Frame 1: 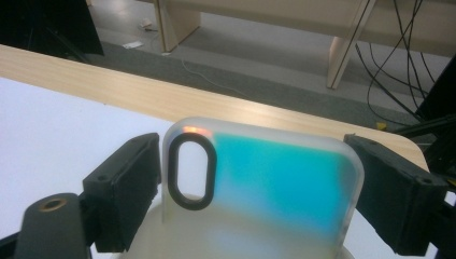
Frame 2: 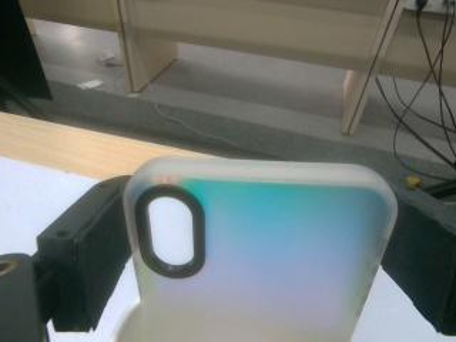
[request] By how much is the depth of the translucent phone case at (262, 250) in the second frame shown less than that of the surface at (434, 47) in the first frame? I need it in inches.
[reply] 44.1
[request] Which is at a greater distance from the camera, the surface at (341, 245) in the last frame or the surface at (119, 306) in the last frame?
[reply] surface at (119, 306) in the last frame
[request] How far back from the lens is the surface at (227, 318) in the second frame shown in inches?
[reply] 3.7
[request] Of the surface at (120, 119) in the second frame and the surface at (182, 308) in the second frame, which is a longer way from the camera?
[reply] surface at (120, 119) in the second frame
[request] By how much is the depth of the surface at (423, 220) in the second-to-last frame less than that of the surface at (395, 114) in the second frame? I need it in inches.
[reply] 68.2
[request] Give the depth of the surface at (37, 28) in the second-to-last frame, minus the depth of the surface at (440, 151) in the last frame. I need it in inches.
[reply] -14.8
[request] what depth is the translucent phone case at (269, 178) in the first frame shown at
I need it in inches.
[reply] 3.1
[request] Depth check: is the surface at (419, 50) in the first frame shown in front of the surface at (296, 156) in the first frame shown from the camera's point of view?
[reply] no
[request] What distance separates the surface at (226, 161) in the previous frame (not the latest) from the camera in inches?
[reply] 3.1
